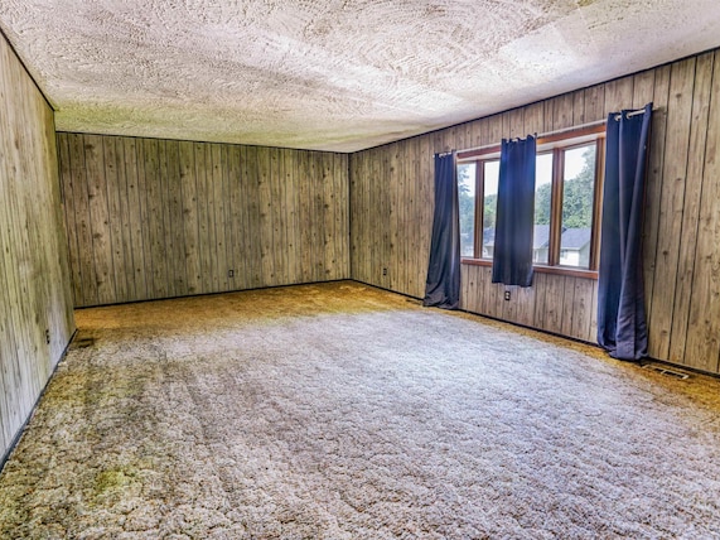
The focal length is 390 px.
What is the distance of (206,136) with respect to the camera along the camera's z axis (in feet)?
18.0

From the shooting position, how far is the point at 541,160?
4.10 metres

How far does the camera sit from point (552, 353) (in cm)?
346

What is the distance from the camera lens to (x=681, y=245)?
3080 mm

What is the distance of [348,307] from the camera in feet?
17.2

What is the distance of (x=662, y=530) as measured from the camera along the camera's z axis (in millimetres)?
1546

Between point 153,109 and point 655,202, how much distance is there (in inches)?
188

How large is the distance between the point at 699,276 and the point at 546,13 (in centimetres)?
226

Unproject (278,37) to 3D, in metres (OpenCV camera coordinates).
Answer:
(-0.53, -1.48, 2.44)

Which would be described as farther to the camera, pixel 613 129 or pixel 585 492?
pixel 613 129

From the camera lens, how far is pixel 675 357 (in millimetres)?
3166

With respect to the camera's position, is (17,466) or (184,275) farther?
(184,275)

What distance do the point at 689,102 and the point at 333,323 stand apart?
3.64m

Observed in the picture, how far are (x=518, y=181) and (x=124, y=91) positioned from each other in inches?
156

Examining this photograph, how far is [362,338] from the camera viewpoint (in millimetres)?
3889

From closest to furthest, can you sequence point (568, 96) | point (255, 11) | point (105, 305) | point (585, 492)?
point (585, 492), point (255, 11), point (568, 96), point (105, 305)

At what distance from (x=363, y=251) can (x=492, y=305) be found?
2.86m

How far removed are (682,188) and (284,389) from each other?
3380 mm

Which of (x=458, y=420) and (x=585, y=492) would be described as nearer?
(x=585, y=492)

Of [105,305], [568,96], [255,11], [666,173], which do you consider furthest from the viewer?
[105,305]

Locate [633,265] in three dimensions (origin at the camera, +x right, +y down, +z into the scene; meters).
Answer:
(2.24, -0.04, 3.24)

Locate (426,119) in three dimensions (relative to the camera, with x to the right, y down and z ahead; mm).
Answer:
(785, -1789, 4615)

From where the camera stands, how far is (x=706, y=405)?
99.6 inches
